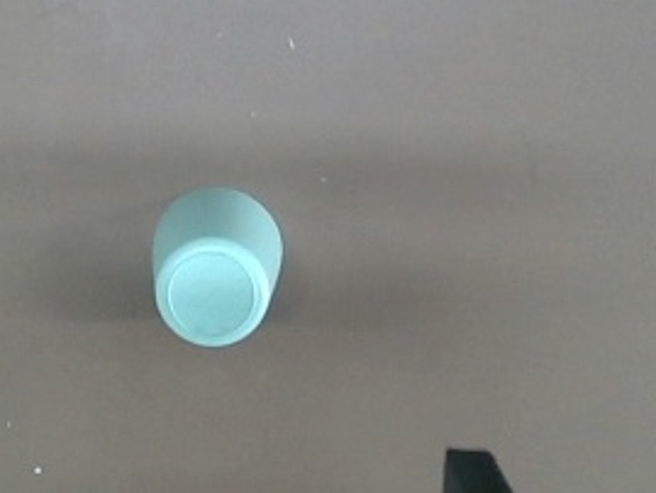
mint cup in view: Yes
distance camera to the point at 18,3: 50.4 cm
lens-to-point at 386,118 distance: 54.0 cm
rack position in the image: Not in the image
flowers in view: No
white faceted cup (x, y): Not found
